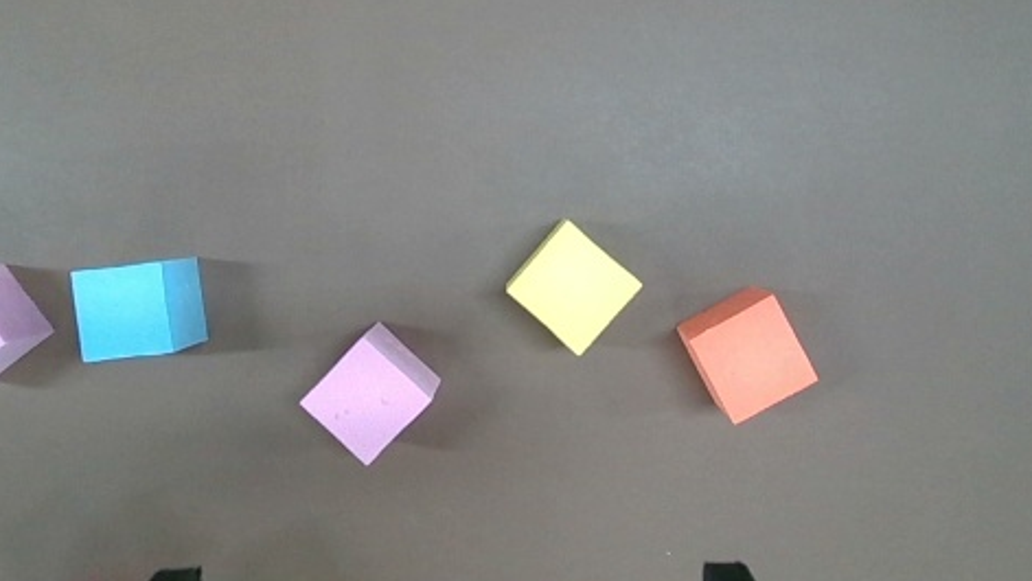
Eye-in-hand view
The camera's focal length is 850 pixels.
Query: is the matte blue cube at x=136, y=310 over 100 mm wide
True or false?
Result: False.
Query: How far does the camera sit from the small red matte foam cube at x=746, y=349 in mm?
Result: About 530 mm.
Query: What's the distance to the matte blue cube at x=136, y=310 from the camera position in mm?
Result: About 531 mm.
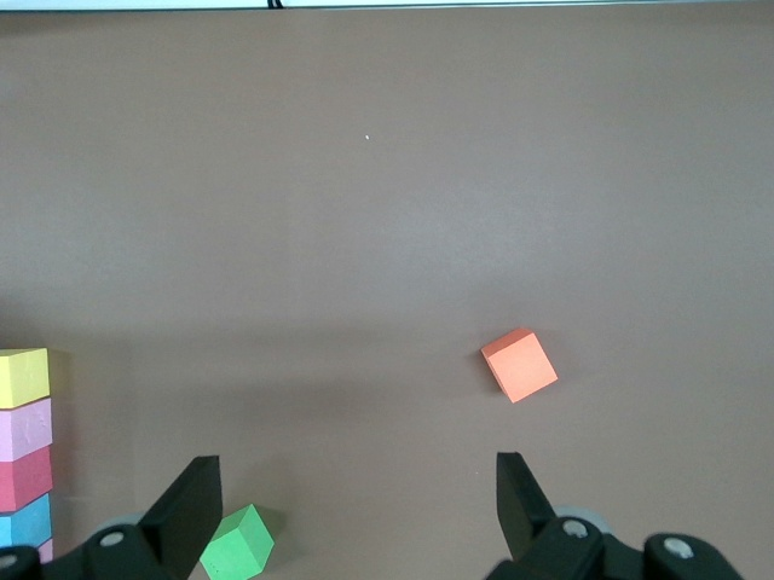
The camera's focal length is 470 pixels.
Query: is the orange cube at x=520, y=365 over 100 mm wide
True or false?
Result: False.
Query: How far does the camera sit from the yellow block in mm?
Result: About 560 mm.
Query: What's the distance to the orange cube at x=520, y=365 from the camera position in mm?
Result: About 539 mm.
